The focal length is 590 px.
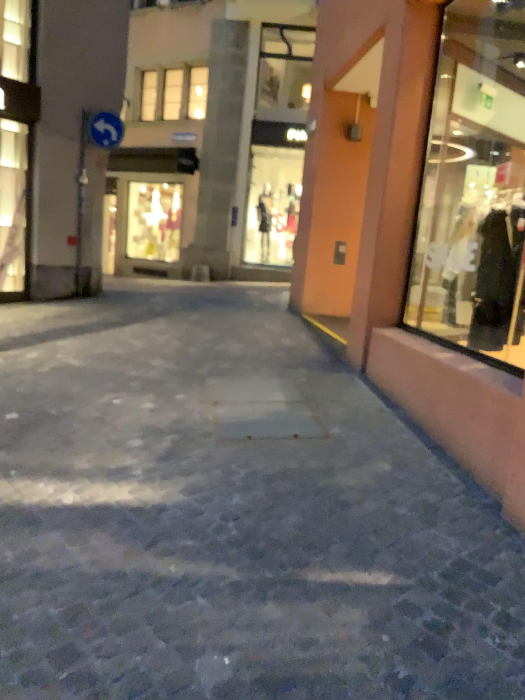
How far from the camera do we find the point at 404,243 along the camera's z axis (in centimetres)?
497

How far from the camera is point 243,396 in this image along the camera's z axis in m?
4.40

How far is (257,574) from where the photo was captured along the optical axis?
88.3 inches

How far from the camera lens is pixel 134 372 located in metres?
4.96

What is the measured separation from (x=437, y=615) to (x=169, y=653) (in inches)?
36.8

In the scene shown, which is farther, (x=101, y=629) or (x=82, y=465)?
(x=82, y=465)

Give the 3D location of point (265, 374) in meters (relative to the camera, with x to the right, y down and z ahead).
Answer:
(0.03, 0.27, 4.93)

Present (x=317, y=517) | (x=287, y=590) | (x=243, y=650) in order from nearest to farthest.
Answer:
(x=243, y=650)
(x=287, y=590)
(x=317, y=517)

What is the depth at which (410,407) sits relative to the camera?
405 centimetres

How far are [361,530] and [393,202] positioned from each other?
3119 mm

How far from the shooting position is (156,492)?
2885 mm

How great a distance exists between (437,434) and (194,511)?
166cm

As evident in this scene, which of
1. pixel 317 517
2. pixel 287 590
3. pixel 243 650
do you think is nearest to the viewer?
pixel 243 650

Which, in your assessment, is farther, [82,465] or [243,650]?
[82,465]

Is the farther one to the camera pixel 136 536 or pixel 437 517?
pixel 437 517

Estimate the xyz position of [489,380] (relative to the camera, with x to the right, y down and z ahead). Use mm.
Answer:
(1270, 210, 3277)

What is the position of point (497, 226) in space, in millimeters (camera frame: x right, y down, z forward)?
(1698, -829, 4230)

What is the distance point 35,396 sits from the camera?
4.31 metres

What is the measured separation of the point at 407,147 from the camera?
15.8 feet

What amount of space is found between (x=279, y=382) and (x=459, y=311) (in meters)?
1.49

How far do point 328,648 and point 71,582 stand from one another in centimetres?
95

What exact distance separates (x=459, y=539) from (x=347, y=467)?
0.80 m

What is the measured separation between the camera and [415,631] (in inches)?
77.6
